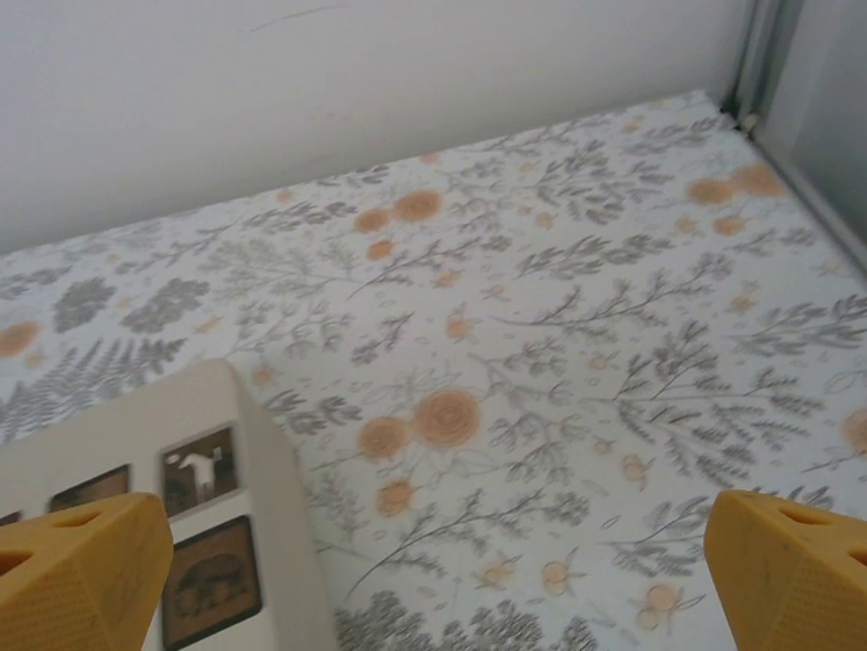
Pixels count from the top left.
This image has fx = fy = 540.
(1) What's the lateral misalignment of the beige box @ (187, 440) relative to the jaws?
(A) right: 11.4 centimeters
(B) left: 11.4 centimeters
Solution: B
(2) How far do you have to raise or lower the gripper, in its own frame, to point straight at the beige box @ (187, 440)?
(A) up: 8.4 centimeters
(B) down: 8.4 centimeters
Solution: B
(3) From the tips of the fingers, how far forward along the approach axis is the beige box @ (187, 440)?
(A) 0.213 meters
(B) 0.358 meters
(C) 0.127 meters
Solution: C
